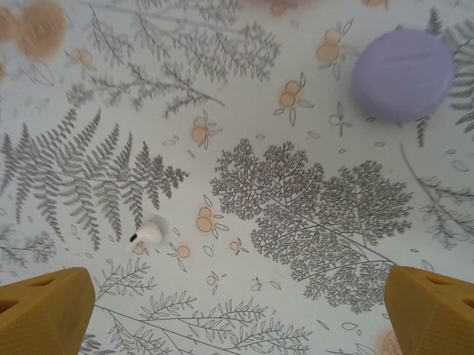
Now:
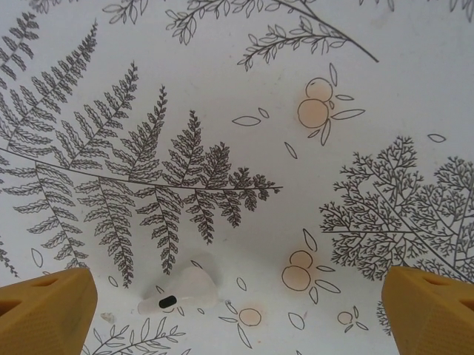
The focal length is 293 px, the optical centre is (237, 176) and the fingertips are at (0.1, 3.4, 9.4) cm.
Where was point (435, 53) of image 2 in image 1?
[250, 97]
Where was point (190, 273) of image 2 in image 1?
[149, 228]
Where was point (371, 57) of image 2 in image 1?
[221, 104]
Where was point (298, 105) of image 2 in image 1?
[191, 131]
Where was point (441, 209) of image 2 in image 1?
[271, 174]
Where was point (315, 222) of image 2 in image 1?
[208, 190]
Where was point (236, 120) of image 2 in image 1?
[164, 143]
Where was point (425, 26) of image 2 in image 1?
[242, 86]
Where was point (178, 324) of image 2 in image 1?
[146, 261]
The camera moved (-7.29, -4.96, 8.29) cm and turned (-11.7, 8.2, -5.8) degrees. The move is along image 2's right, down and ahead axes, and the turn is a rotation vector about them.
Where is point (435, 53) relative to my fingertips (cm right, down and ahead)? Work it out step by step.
In image 1: (250, 97)
Lens distortion: small
Corrected for the turn = (250, 97) rotated by (11.7, -8.2, 5.8) degrees = (219, 28)
Disparity in x = 219 − 435 = -216 px
Pixels from centre = 219 − 237 = -18 px
Depth = (focal length × move right − pixels from centre × move ahead) / disparity = (293 × (-7.29) − (-18) × 8.29) / (-216) = (-2135.97 − (-149.22)) / (-216) = -1986.75 / (-216) = 9.2 cm
Right of the camera = (x − centre x) × depth / focal length = (435 − 237) × 9.2 / 293 = 6.2 cm
Down from the camera = (y − centre y) × depth / focal length = (53 − 176) × 9.2 / 293 = -3.9 cm
Offset = (right, down, depth) − fingertips = (6.2, -3.9, 9.2) − (0.1, 3.4, 9.4) = (6.1, -7.3, -0.2) cm
Would closing now pinch that exact spot? no
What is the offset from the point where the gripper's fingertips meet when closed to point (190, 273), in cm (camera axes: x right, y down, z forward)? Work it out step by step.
In image 1: (149, 228)
Lens distortion: small
Corrected for the turn = (149, 228) rotated by (11.7, -8.2, 5.8) degrees = (100, 157)
Disparity in y = 157 − 273 = -116 px
Pixels from centre = 157 − 176 = -19 px
Depth = (focal length × move down − pixels from centre × move ahead) / disparity = (293 × (-4.96) − (-19) × 8.29) / (-116) = (-1453.28 − (-157.51)) / (-116) = -1295.77 / (-116) = 11.2 cm
Right of the camera = (x − centre x) × depth / focal length = (190 − 237) × 11.2 / 293 = -1.8 cm
Down from the camera = (y − centre y) × depth / focal length = (273 − 176) × 11.2 / 293 = 3.7 cm
Offset = (right, down, depth) − fingertips = (-1.8, 3.7, 11.2) − (0.1, 3.4, 9.4) = (-1.9, 0.3, 1.8) cm
Would closing now pinch that exact spot? maybe
